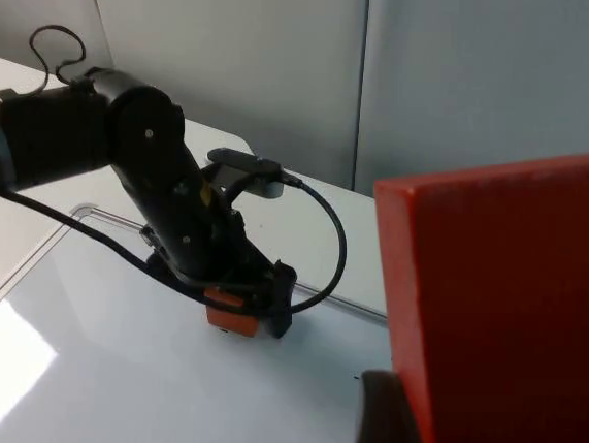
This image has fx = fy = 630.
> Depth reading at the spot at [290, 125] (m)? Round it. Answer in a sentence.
The distance between the lens and the spot at [290, 125] is 0.83 m.
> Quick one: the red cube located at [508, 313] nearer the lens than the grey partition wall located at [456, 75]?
yes
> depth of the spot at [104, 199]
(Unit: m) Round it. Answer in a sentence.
Relative to the camera, the spot at [104, 199] sits at a depth of 0.76 m.
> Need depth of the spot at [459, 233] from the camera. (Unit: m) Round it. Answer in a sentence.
In camera coordinates, the spot at [459, 233] has a depth of 0.09 m.
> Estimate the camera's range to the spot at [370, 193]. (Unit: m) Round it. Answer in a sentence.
The spot at [370, 193] sits 0.83 m from the camera.
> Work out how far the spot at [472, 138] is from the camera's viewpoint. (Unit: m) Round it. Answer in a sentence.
Along the camera's viewing axis, the spot at [472, 138] is 0.70 m out.
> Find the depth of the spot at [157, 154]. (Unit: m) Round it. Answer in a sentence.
The image puts the spot at [157, 154] at a depth of 0.42 m.
